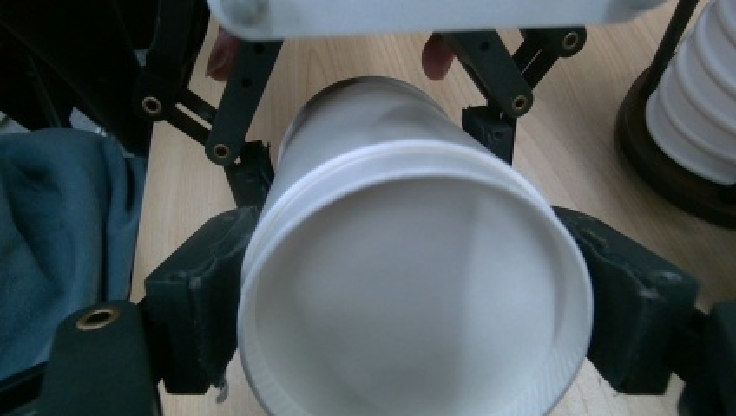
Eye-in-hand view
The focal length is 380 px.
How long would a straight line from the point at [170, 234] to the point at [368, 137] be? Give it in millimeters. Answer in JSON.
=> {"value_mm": 197}
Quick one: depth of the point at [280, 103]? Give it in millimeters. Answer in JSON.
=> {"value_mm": 259}
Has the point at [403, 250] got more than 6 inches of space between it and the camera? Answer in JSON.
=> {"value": false}
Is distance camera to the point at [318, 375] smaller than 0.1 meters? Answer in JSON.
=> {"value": true}
